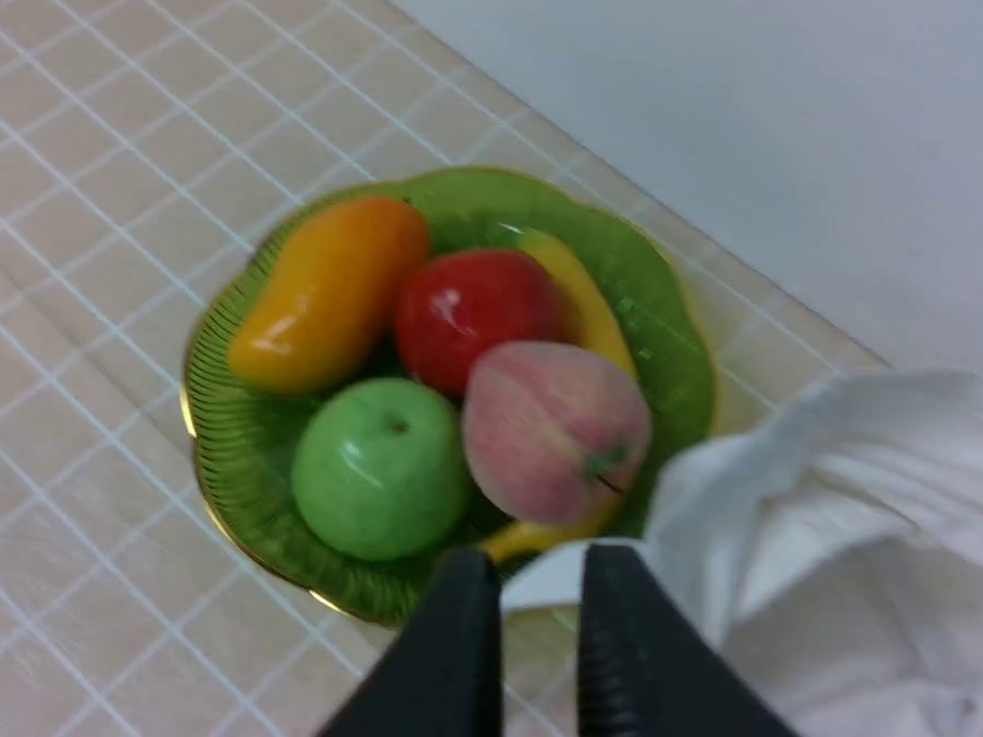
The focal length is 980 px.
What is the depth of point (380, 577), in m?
0.44
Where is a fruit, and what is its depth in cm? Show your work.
Location: (318, 320)
Endpoints: (278, 392), (384, 198)
Apparent size = √((384 − 278)² + (392 − 198)²) = 221 px
Physical size ≈ 11.0 cm
Depth = focal length × physical size ÷ apparent size = 980 × 11.0 ÷ 221 = 48.8 cm
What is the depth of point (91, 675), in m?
0.44
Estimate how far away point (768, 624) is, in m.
0.46
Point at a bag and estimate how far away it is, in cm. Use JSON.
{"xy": [926, 597], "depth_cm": 47.2}
